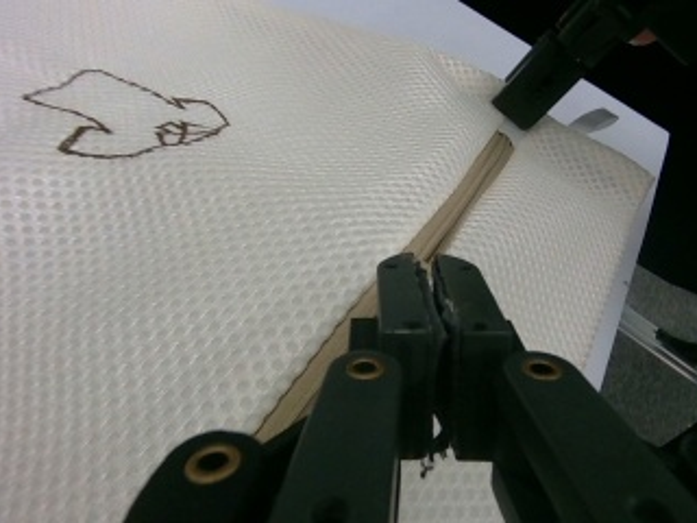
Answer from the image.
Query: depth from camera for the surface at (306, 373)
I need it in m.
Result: I'd estimate 0.156m.
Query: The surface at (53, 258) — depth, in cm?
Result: Roughly 17.2cm from the viewpoint.
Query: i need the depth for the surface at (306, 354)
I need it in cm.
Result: Somewhere near 16.2cm.
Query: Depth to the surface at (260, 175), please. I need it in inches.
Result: The surface at (260, 175) sits about 8.5in away.
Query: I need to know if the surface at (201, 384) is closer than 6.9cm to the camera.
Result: No
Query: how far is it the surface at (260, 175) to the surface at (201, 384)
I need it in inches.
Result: I'd say 4.0in.
